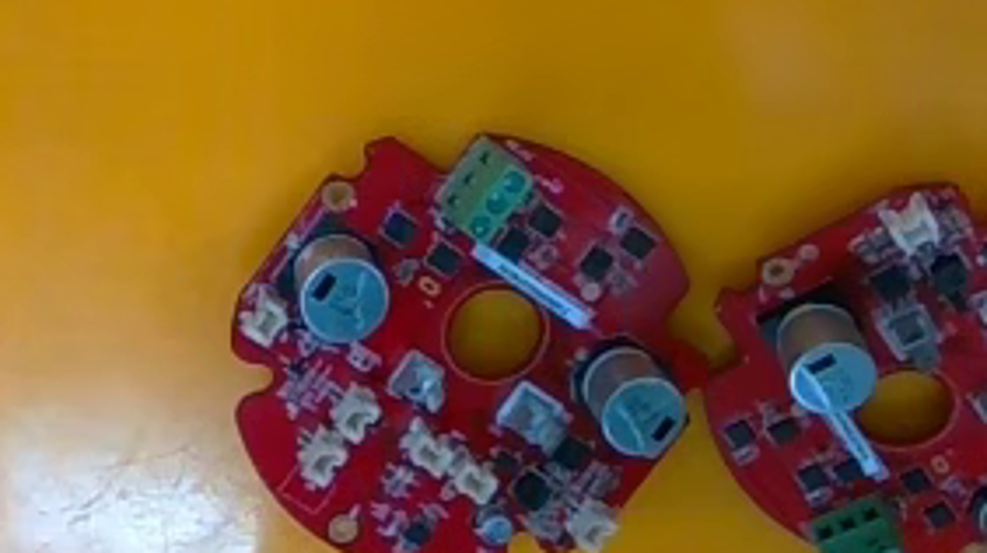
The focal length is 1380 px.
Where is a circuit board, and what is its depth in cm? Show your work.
Position in the image: (369, 421)
Edges: (337, 548), (589, 169)
Apparent span = √((589 - 337)² + (548 - 169)²) = 455 px
Physical span ≈ 9.2 cm
Distance = focal length × physical span / apparent span = 1380 × 9.2 / 455 = 27.9 cm
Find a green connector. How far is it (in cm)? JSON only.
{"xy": [852, 547], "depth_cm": 28.4}
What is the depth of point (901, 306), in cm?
26.6
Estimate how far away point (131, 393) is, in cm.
28.1
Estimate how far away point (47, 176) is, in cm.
26.5
